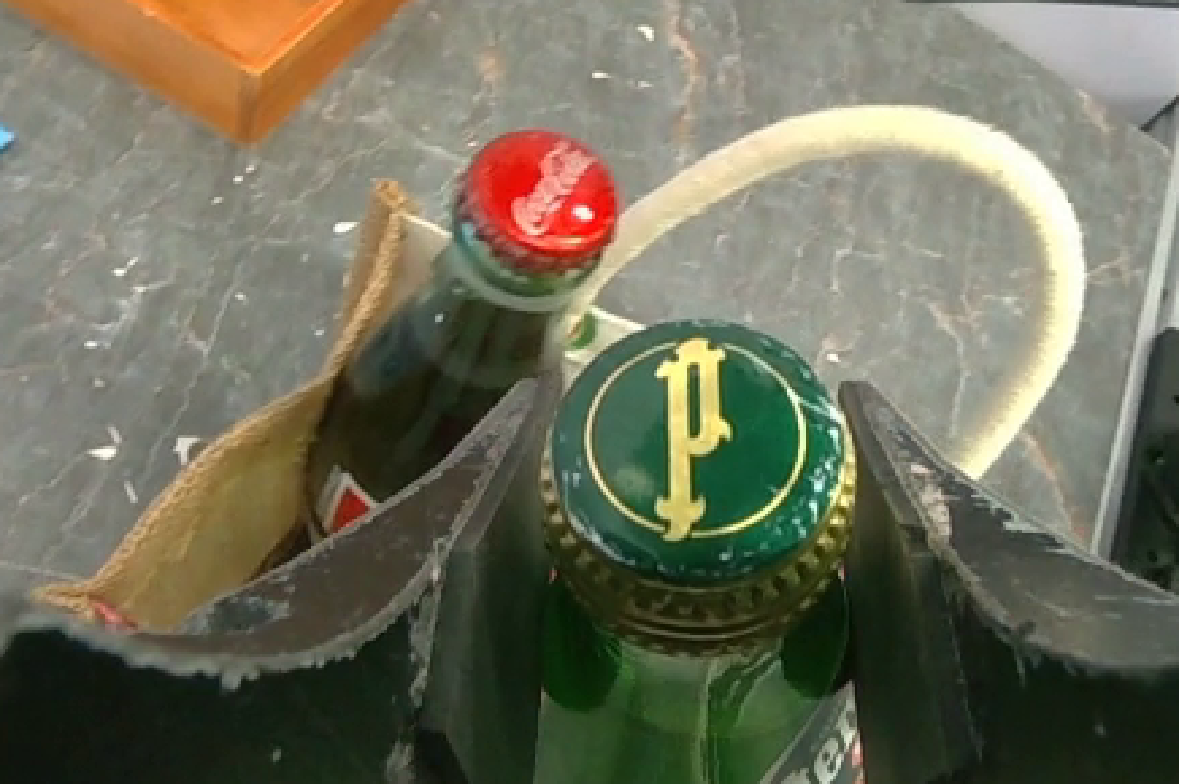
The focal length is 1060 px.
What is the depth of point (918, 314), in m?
0.535
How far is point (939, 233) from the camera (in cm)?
57.4
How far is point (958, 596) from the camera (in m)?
0.075
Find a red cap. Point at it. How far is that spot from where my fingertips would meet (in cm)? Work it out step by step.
Where the fingertips would meet: at (700, 402), depth ≈ 14.9 cm
Red cap: at (534, 193), depth ≈ 17.9 cm
Forward = object depth - fingertip depth = 17.9 - 14.9 = 3.0 cm
Right of the fingertips ≈ -2.9 cm
Down from the fingertips ≈ -3.1 cm
Distance = sqrt(forward^2 + right^2 + down^2) = sqrt(3.0^2 + (-2.9)^2 + (-3.1)^2) = 5.2 cm
